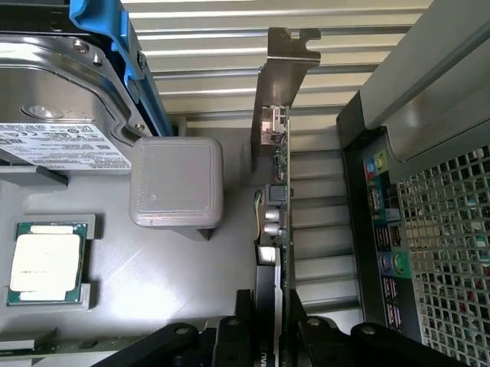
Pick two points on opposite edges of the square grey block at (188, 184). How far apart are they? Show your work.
True size ≈ 2.9 cm
Endpoints: (131, 184), (223, 184)
Size in pixels = 223 − 131 = 92 px
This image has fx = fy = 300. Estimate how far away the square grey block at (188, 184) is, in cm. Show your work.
Depth = focal length × true size ÷ size in pixels = 300 × 2.9 ÷ 92 = 9.5 cm
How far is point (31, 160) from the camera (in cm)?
18.5
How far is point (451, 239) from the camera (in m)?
0.151
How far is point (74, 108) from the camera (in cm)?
12.4
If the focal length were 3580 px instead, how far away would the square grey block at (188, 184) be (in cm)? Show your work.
Depth = focal length × true size ÷ size in pixels = 3580 × 2.9 ÷ 92 = 112.8 cm
